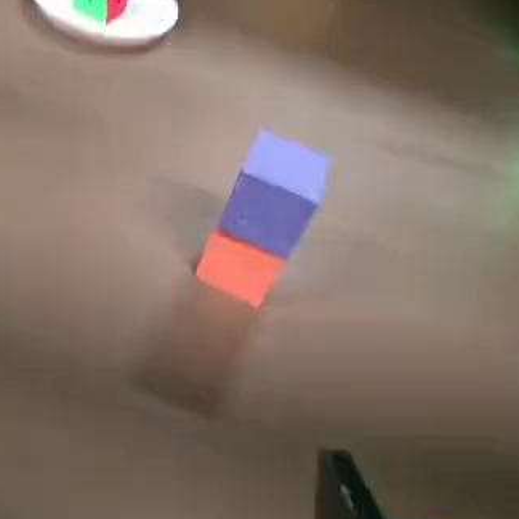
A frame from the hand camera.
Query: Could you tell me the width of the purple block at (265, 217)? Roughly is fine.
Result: roughly 6 cm
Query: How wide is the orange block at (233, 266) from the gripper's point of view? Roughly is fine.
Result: roughly 6 cm
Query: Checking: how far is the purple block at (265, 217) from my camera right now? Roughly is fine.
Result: roughly 45 cm
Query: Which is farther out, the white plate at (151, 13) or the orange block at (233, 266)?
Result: the white plate
